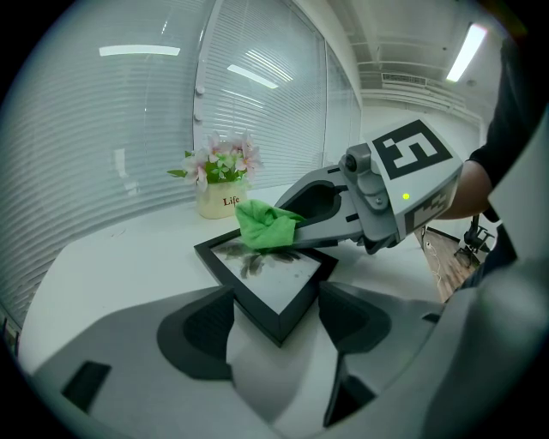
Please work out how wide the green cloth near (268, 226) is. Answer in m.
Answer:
0.064 m
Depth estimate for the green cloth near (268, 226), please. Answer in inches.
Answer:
5.4 in
